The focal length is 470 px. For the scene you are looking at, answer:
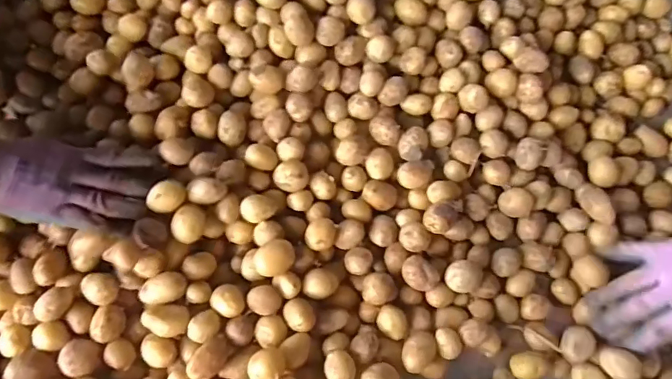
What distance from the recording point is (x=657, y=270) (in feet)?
1.54

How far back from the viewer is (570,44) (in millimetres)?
600

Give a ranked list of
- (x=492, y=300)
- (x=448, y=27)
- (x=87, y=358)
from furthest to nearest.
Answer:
(x=448, y=27) > (x=492, y=300) > (x=87, y=358)

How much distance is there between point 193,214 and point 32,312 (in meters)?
0.18

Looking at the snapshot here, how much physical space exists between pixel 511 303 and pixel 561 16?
15.02 inches

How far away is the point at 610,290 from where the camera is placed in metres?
0.49

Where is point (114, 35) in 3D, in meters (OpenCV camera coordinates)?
(-0.264, -0.184, 0.559)

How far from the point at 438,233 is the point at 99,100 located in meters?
0.43

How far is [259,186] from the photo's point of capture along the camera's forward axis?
0.52m

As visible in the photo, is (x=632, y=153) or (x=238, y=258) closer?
(x=238, y=258)

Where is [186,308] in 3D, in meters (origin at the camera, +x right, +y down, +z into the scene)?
(-0.148, 0.118, 0.466)

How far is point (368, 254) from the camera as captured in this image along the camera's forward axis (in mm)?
494

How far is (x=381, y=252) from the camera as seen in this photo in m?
0.51

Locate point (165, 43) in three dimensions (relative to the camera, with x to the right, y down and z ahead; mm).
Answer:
(-199, -170, 547)

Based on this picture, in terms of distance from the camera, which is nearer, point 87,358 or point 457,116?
point 87,358

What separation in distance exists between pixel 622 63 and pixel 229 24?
506 millimetres

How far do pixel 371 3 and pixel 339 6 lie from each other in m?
0.04

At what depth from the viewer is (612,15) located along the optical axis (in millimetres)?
624

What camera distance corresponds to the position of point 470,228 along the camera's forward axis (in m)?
0.52

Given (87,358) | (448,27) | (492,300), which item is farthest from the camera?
(448,27)

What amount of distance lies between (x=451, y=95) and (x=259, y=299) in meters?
0.31

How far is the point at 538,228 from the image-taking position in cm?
52.8

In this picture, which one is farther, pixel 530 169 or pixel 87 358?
pixel 530 169
